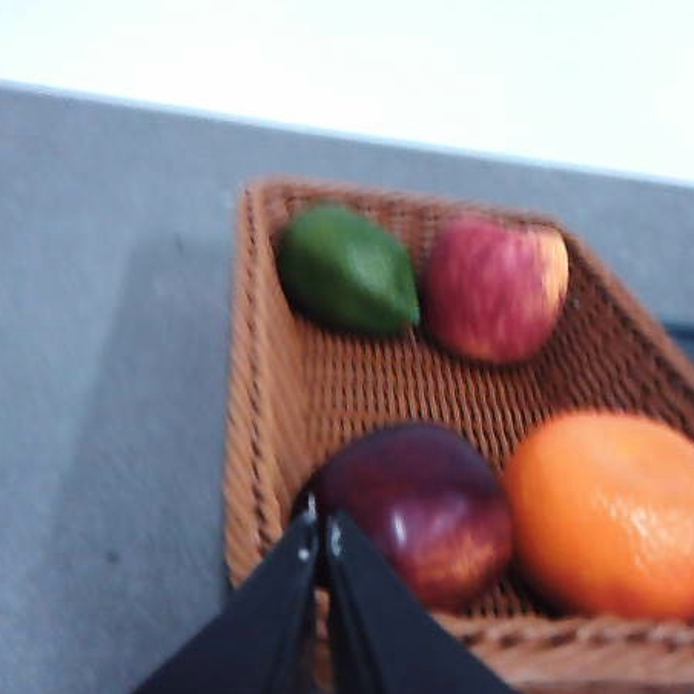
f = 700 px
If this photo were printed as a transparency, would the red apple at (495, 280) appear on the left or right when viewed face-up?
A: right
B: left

A

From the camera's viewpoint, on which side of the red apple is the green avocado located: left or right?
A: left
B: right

A

